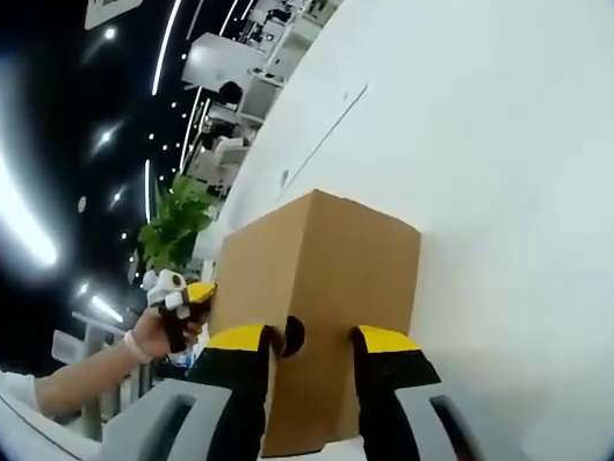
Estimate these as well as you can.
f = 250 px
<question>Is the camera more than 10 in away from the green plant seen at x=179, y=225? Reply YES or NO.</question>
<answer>YES</answer>
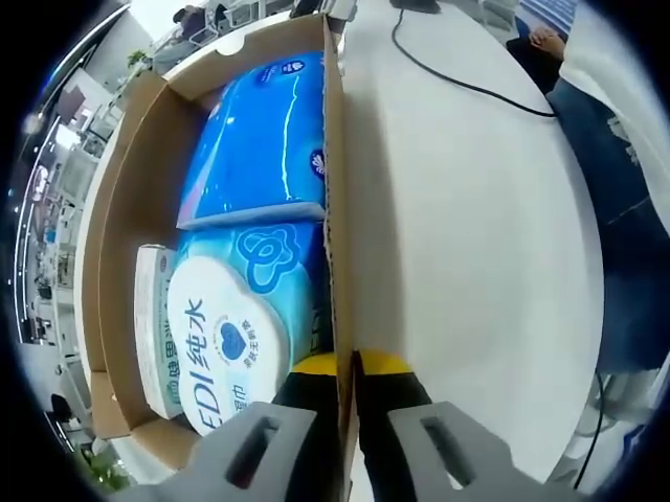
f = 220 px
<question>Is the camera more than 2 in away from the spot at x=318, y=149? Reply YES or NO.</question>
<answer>YES</answer>
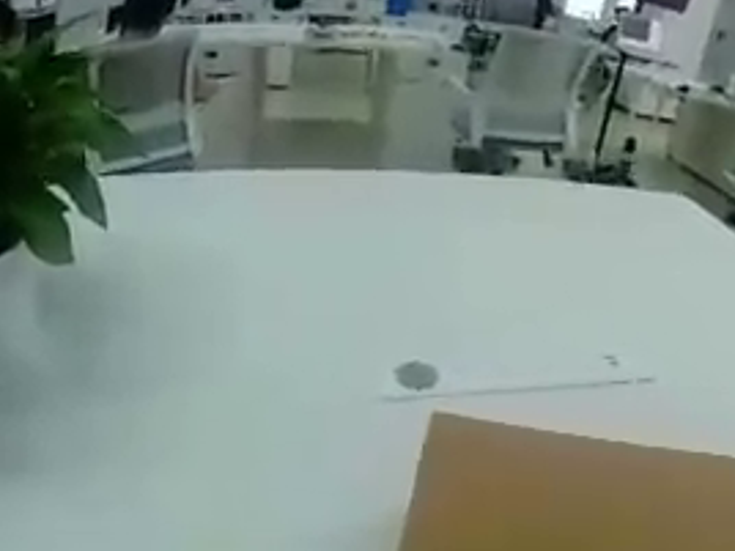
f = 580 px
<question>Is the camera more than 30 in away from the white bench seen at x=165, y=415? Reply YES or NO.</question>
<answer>NO</answer>
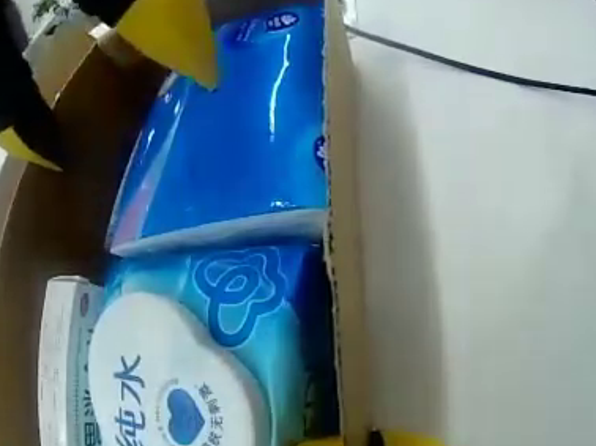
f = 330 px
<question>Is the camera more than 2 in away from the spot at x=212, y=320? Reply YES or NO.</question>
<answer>YES</answer>
